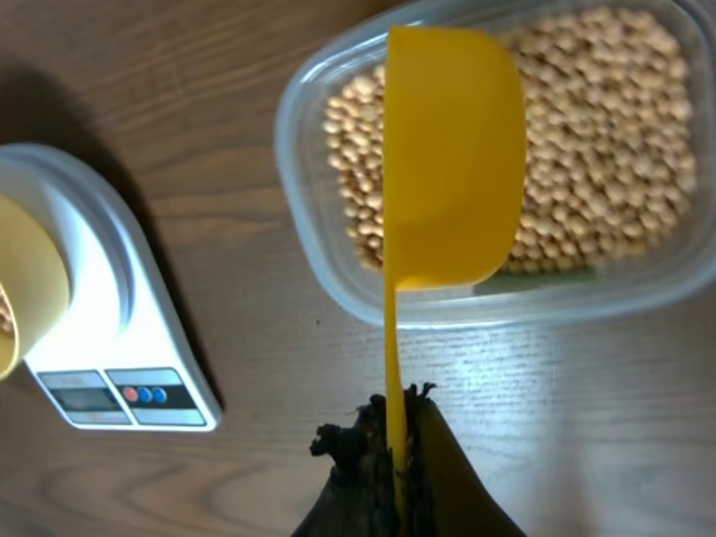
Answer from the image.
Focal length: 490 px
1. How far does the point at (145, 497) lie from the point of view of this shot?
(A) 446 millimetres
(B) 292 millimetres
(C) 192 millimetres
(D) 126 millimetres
A
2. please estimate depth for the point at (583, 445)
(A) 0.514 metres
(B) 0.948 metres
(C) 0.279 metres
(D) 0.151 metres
C
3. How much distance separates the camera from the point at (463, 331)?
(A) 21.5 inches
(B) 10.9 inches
B
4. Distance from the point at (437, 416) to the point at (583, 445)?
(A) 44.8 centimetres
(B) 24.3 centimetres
B
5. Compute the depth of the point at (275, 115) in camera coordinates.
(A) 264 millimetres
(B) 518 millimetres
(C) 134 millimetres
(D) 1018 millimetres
A
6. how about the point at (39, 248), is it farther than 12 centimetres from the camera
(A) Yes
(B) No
A
